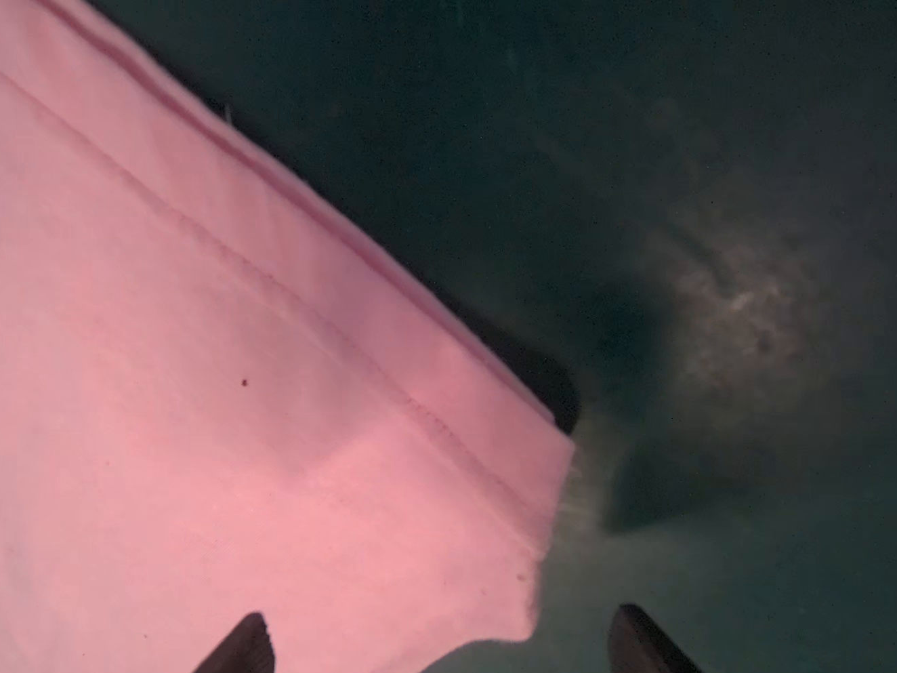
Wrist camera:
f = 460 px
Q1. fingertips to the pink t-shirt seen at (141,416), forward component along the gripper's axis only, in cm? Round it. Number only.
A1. 5

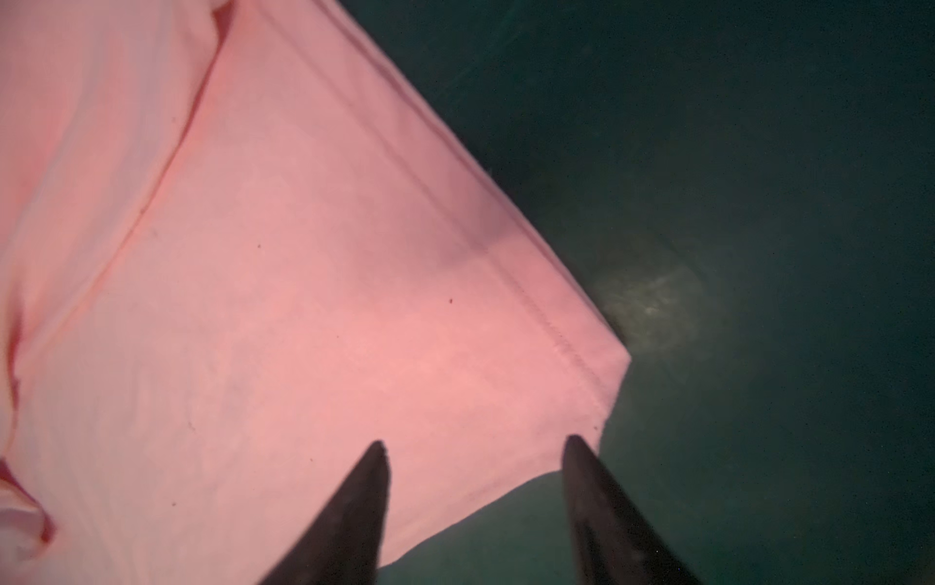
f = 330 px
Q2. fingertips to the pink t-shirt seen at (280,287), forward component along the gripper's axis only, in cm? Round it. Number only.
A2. 8

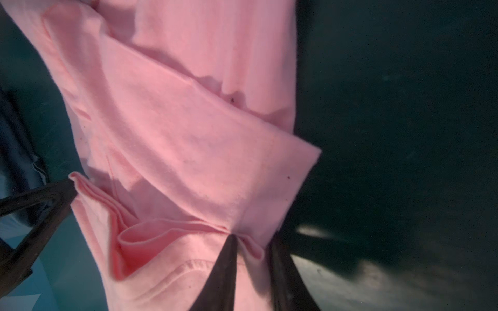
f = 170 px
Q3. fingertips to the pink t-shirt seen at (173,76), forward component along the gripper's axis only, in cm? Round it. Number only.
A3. 3

